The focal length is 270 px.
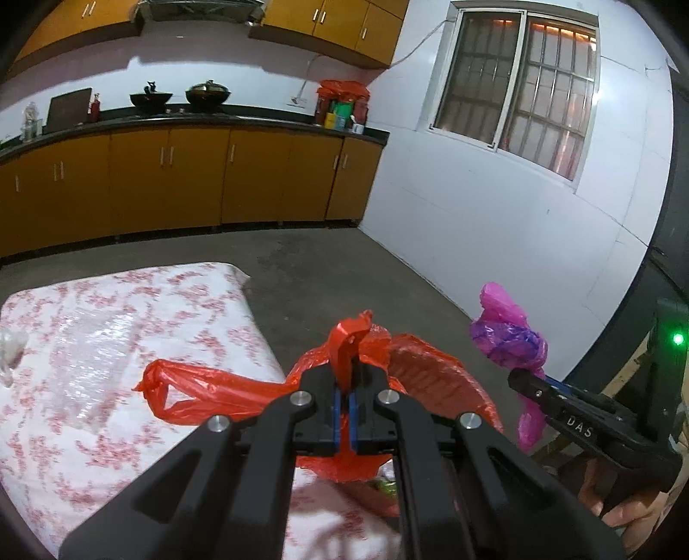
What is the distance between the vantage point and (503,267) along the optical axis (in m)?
1.285

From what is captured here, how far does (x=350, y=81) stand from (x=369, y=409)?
8.237 feet

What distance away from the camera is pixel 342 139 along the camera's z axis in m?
1.680

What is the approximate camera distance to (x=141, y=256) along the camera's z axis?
1193mm

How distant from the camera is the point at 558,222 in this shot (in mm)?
977

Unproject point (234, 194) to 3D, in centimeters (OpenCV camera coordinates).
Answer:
(-69.1, -55.7, 152.3)

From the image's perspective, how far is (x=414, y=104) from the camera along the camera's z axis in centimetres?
156.3

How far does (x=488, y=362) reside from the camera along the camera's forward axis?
1.180 m

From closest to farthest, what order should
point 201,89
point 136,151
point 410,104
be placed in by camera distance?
point 136,151
point 201,89
point 410,104

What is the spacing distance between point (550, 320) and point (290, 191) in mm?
1793

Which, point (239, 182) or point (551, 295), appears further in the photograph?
point (239, 182)

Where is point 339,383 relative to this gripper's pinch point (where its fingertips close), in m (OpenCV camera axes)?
(-0.001, 0.000, -0.044)

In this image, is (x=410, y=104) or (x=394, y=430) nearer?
(x=394, y=430)

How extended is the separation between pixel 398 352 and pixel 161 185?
1.561m

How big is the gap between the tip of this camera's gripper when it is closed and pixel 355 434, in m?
0.065

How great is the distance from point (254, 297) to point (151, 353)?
947 mm

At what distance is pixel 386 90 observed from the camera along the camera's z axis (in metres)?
1.744

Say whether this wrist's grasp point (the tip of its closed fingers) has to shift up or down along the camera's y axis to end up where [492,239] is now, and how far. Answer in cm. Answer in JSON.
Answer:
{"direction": "up", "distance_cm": 27.7}

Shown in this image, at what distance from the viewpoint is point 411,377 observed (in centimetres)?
43.1

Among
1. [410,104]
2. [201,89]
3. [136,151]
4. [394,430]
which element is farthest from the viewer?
[410,104]

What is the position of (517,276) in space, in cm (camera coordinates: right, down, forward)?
(94.9, -2.8, 121.5)

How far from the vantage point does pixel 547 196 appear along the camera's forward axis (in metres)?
1.002

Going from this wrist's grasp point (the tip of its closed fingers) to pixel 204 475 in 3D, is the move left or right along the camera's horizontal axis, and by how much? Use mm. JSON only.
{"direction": "left", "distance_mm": 32}

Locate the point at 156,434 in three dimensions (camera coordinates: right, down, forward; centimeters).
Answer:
(-20.0, 16.2, 19.4)

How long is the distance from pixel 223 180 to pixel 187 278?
126.2 centimetres

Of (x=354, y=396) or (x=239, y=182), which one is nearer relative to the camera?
(x=354, y=396)

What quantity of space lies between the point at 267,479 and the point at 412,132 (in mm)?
2025
